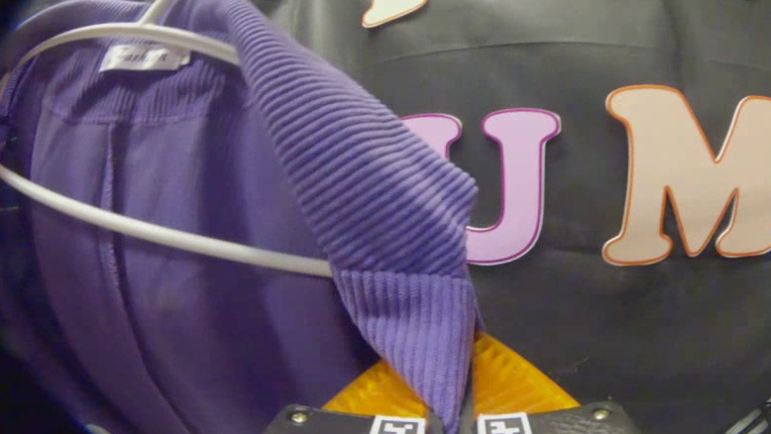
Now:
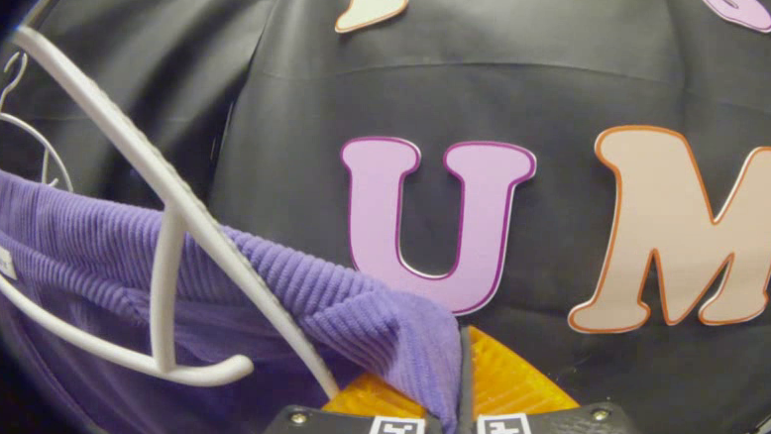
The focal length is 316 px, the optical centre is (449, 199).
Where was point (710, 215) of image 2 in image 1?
[711, 156]
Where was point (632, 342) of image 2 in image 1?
[661, 276]
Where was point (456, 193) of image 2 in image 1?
[495, 154]
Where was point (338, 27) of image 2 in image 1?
[365, 23]
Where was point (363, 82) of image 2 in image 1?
[400, 69]
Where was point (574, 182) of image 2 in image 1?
[593, 137]
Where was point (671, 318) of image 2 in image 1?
[691, 249]
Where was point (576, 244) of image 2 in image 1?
[601, 188]
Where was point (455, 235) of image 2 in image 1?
[499, 190]
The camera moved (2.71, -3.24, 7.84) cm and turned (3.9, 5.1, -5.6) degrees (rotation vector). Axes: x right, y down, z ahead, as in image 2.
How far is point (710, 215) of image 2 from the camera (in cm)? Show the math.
In image 1: (711, 156)
Lens distortion: too large to triangulate
Depth by eye ≈ 29.6 cm
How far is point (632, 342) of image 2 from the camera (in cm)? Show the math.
In image 1: (661, 276)
Lens distortion: too large to triangulate
Depth by eye ≈ 33.9 cm
